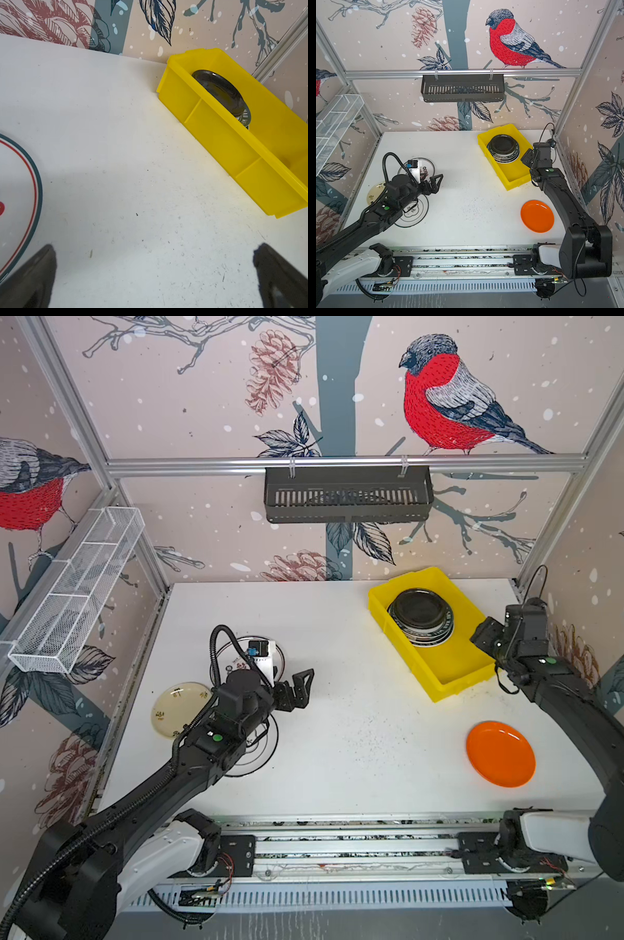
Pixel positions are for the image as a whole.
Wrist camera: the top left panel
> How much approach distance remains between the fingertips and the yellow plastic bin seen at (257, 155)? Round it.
Looks like 0.24 metres.
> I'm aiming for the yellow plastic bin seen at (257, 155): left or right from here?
Going by the photo, right.
